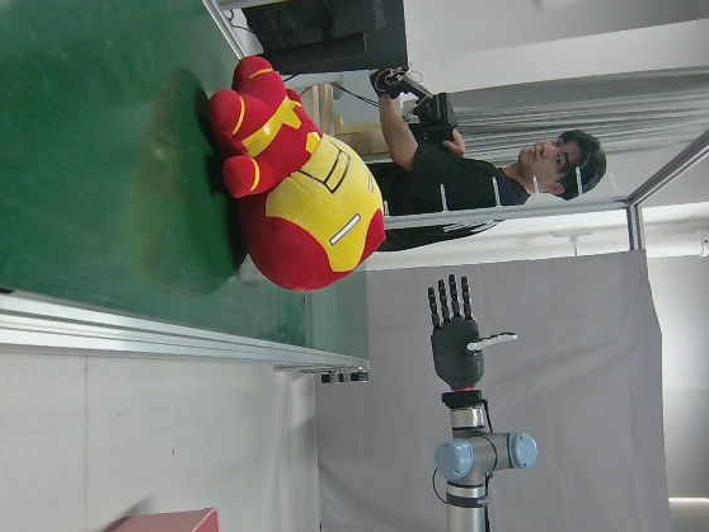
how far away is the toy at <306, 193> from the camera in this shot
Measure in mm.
452

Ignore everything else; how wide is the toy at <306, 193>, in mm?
96

